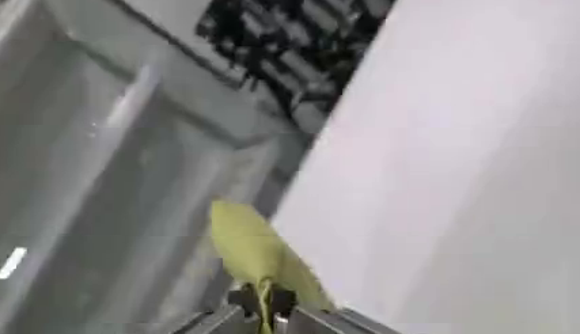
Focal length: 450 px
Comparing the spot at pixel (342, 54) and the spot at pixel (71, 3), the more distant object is the spot at pixel (342, 54).
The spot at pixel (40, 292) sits 4 ft from the camera.
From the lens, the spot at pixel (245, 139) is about 4 ft away.
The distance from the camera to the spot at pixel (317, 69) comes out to 4 ft.
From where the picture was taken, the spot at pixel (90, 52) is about 4 ft away.
